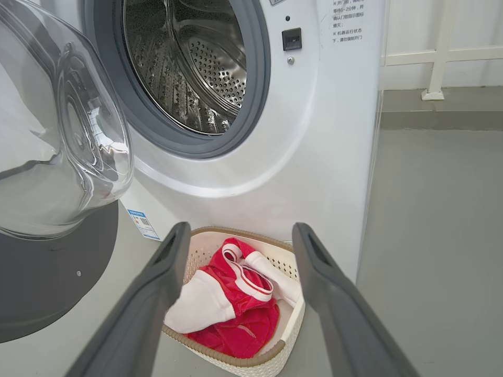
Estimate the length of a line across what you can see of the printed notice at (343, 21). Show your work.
True span ≈ 3.0 cm
Edges: (331, 21), (362, 21)
Span in pixels = 362 − 331 = 31 px
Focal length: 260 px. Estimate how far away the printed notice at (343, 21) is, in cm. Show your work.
Distance from the camera = focal length × true span ÷ span in pixels = 260 × 3.0 ÷ 31 = 25.2 cm
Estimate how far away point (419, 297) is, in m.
0.475
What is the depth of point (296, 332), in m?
0.409
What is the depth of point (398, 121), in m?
0.950
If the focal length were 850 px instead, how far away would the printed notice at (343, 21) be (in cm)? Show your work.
Distance from the camera = focal length × true span ÷ span in pixels = 850 × 3.0 ÷ 31 = 82.3 cm
